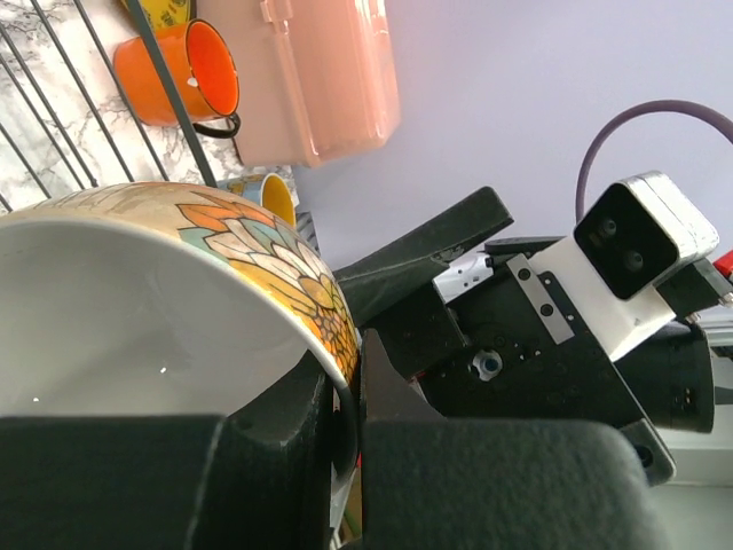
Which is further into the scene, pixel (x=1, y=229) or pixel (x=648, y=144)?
pixel (x=648, y=144)

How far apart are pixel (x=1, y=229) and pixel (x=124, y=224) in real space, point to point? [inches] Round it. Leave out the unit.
1

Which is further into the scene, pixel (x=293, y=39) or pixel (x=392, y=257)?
pixel (x=293, y=39)

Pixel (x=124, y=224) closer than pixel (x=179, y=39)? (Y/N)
Y

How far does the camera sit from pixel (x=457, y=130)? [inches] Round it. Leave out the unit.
30

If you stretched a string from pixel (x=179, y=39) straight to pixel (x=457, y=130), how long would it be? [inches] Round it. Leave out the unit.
19

